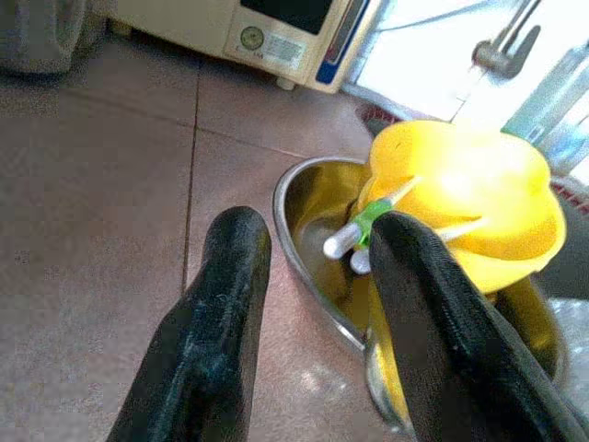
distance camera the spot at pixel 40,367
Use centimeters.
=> Roughly 11.4 centimeters.
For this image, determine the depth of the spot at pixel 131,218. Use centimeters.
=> Roughly 17.5 centimeters.
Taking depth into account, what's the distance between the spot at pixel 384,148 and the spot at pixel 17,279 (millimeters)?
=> Roughly 186 millimeters.
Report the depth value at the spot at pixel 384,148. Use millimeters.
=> Roughly 221 millimeters.
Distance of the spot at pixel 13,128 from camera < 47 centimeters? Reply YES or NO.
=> YES.
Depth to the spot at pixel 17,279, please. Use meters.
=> Roughly 0.131 meters.
